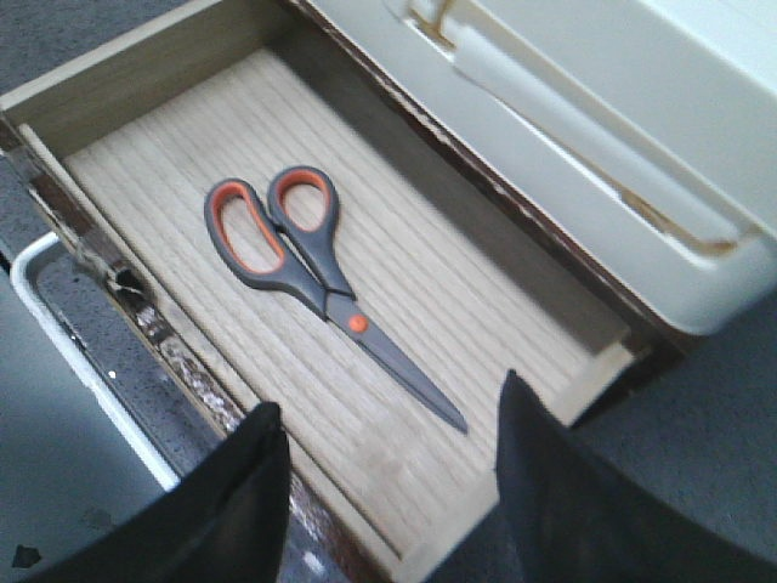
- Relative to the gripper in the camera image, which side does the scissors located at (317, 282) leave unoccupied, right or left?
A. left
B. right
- B
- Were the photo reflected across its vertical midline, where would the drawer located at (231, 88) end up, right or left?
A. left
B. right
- B
